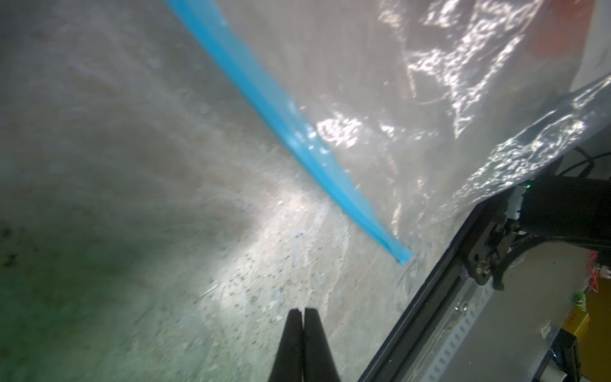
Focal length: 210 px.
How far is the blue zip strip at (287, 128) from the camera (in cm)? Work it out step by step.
Physical span ≈ 1.8 cm
Opposite edges: (278, 137), (302, 116)
Apparent span = √((302 - 278)² + (137 - 116)²) = 32 px
Distance = focal length × physical span / apparent span = 210 × 1.8 / 32 = 11.8 cm
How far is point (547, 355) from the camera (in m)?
0.431
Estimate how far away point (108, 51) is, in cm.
8.7
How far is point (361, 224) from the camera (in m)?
0.160
